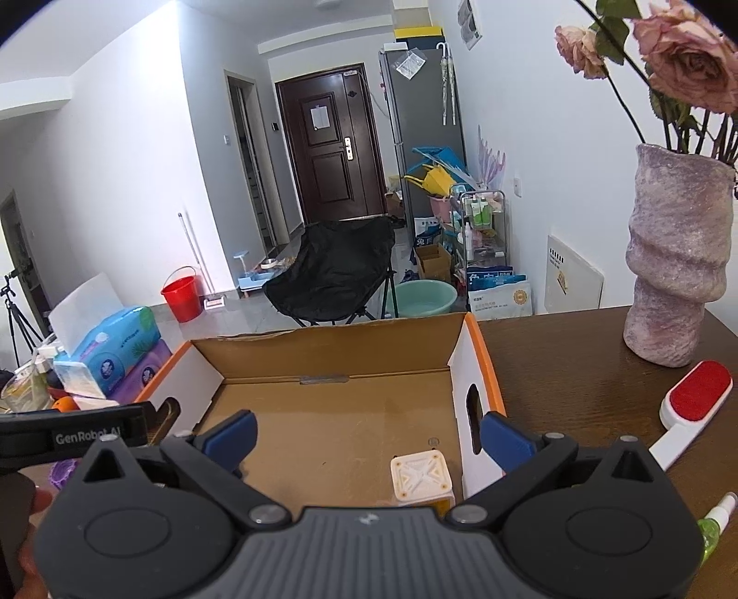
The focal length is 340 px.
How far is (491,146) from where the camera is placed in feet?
5.646

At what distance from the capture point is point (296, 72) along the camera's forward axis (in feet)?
11.355

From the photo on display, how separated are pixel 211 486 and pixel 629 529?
0.275 ft

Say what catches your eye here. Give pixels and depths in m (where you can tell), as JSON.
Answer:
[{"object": "dark wooden table", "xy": [577, 369], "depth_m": 0.335}, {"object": "lint brush", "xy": [687, 410]}]

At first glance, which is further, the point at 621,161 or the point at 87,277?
the point at 87,277

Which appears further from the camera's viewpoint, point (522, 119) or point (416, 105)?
point (416, 105)

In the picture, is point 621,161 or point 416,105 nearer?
point 621,161

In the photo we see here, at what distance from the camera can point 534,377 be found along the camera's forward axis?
34.0 centimetres

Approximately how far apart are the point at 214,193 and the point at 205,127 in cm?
59.4

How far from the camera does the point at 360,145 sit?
4029 millimetres

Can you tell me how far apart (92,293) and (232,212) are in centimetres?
272.5

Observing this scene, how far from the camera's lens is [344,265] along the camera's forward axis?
1607 millimetres

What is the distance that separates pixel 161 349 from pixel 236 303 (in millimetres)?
2429

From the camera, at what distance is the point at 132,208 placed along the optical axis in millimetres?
2321

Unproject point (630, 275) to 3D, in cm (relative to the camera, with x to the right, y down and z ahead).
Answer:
(67.7, -14.9, 69.8)

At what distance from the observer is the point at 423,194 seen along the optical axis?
8.694 feet

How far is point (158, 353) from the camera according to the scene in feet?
1.369

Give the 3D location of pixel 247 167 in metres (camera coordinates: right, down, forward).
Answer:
(-1.285, -1.722, 3.121)
